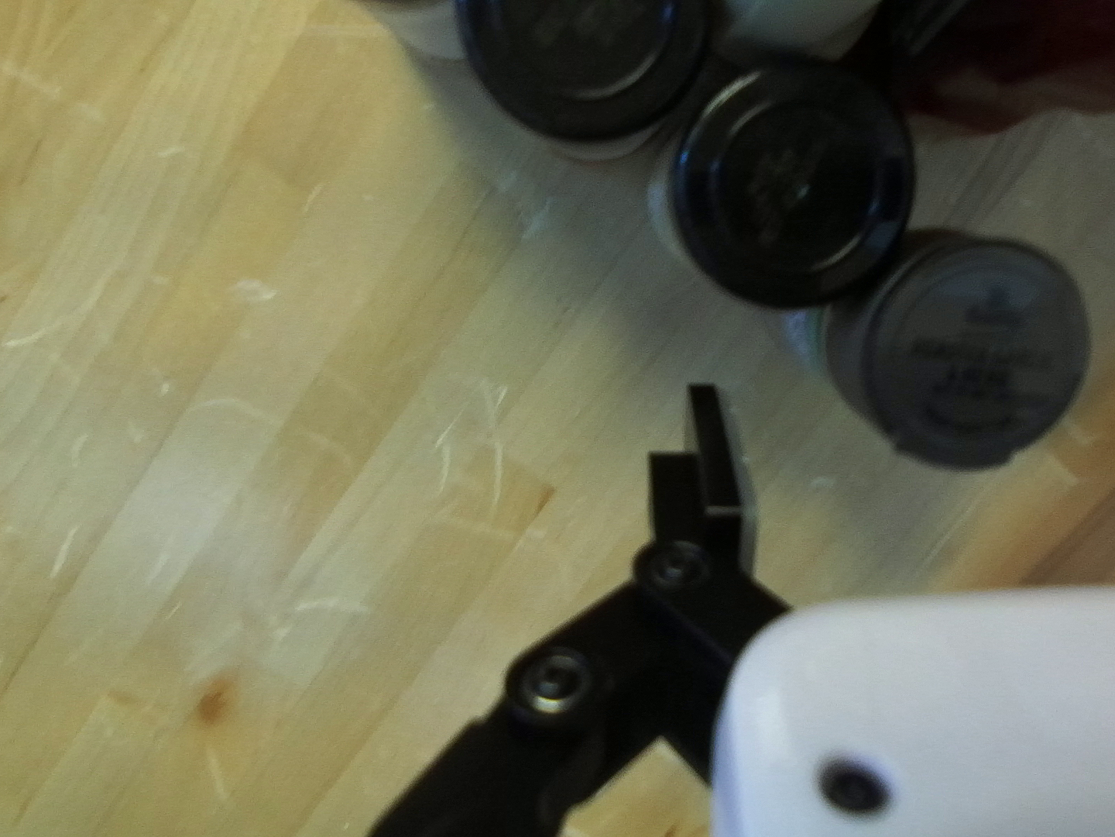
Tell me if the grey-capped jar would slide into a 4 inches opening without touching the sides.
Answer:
Yes
